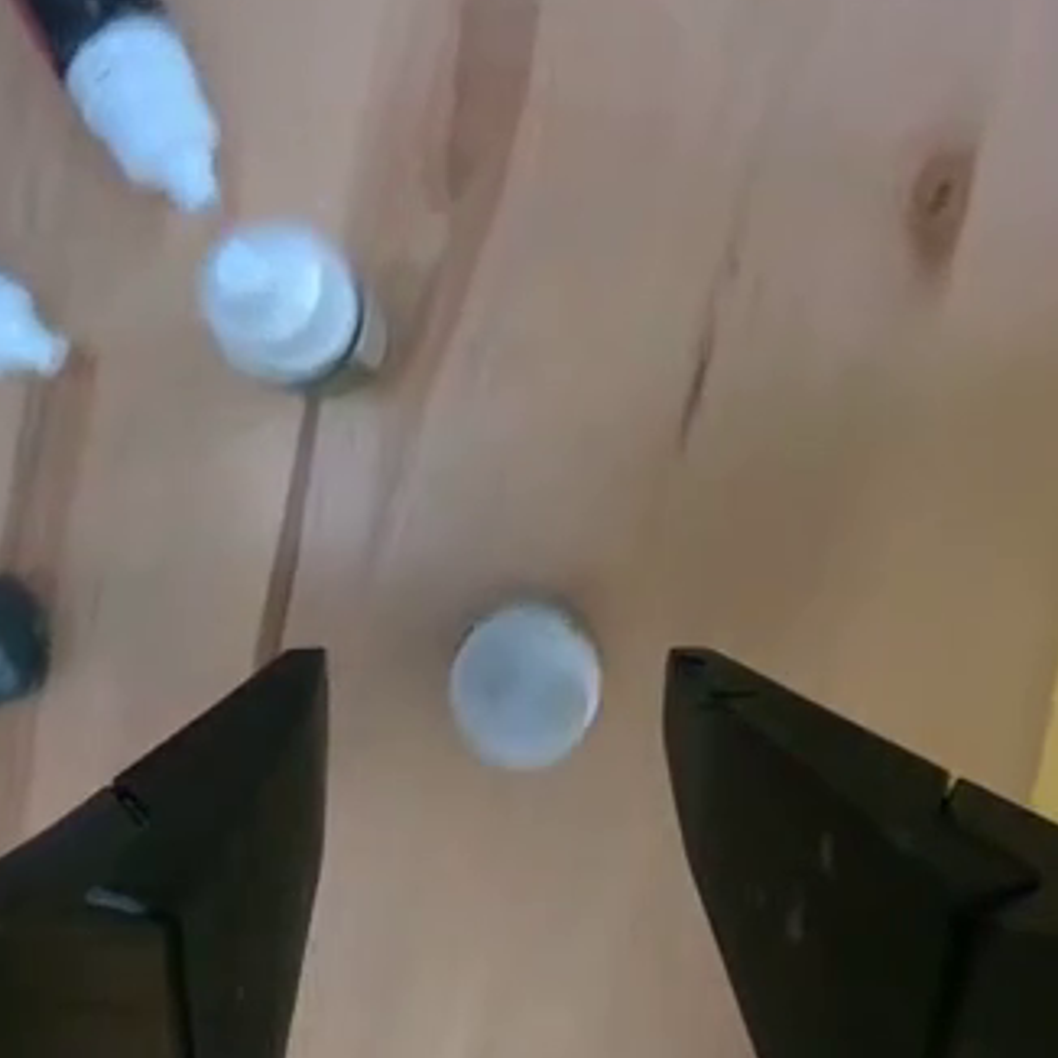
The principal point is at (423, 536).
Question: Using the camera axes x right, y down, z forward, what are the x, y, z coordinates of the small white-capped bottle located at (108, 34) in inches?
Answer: (-1.6, -2.6, 5.6)

